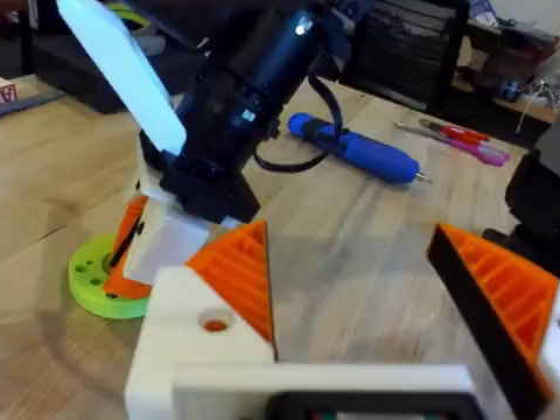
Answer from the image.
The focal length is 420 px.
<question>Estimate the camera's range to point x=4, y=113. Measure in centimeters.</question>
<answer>53 centimeters.</answer>
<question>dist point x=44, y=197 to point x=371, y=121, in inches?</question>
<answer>23 inches.</answer>
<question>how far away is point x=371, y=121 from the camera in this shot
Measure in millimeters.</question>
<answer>811 millimeters.</answer>
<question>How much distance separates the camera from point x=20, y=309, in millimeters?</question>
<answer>312 millimeters.</answer>
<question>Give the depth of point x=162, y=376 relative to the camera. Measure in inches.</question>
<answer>4 inches.</answer>
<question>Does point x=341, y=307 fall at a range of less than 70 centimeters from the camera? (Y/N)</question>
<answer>Y.</answer>
